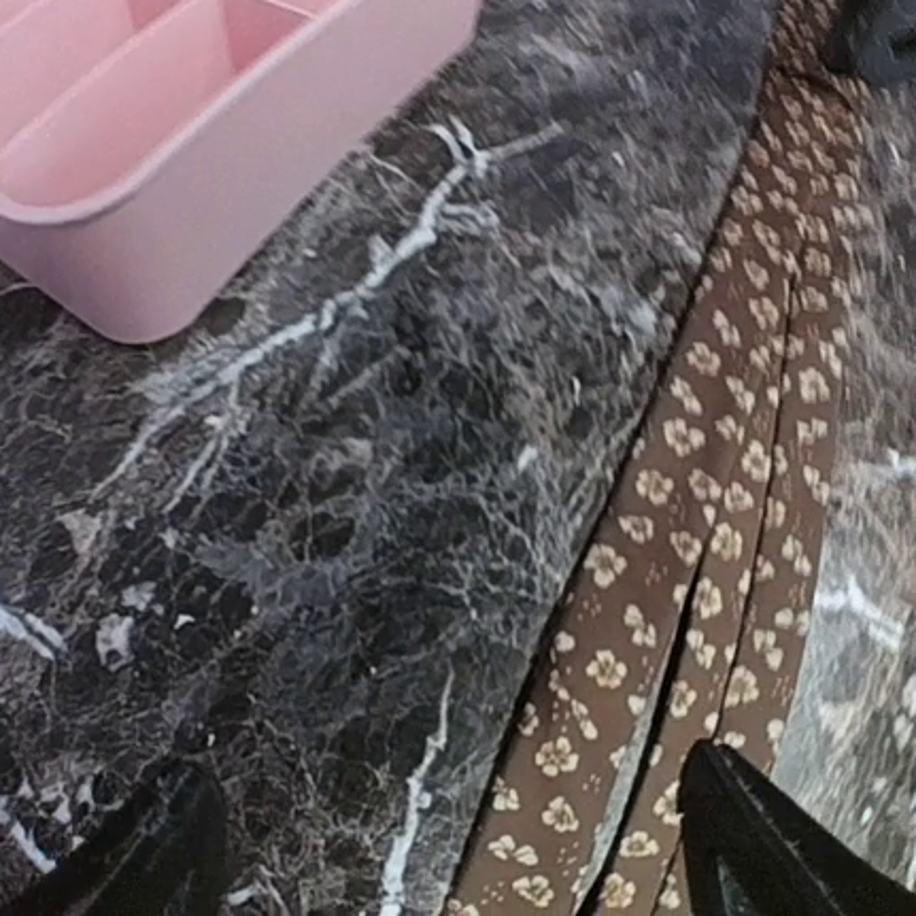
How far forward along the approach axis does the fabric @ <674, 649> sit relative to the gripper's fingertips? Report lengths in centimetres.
approximately 9.3 centimetres
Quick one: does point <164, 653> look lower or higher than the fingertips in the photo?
higher
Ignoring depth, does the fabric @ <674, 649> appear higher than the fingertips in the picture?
yes
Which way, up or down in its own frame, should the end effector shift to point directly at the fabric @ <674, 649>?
down
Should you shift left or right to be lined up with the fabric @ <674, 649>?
right
